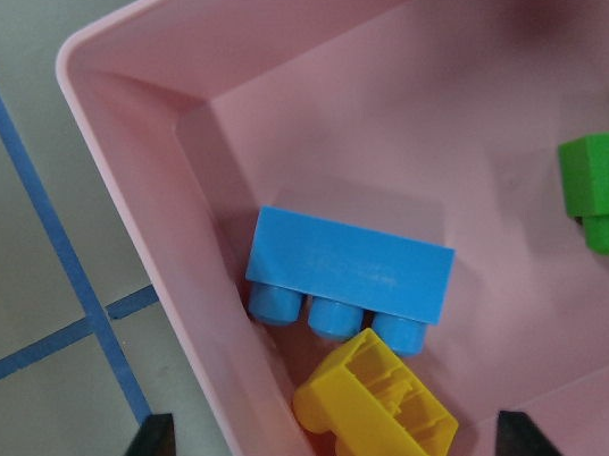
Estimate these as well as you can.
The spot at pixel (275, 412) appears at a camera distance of 23.9 cm.
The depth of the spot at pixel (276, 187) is 28.7 cm.
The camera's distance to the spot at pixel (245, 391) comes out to 21.6 cm.
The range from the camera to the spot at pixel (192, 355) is 18.8 cm.
